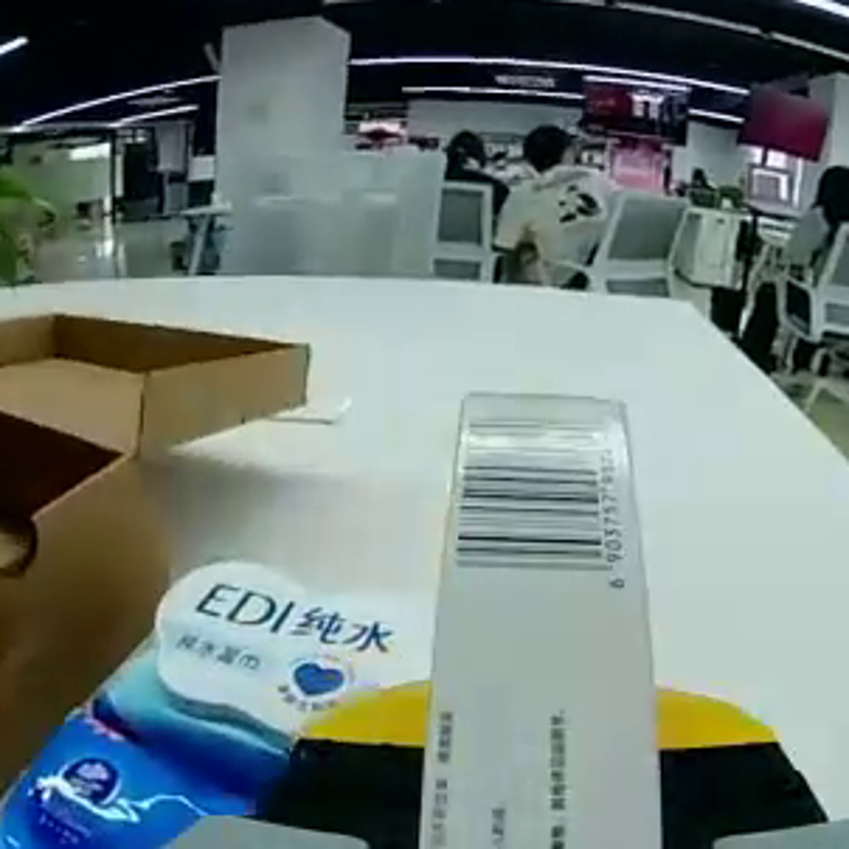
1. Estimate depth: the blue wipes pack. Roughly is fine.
~14 cm
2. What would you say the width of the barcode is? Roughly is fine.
~2 cm
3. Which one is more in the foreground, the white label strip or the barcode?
the white label strip
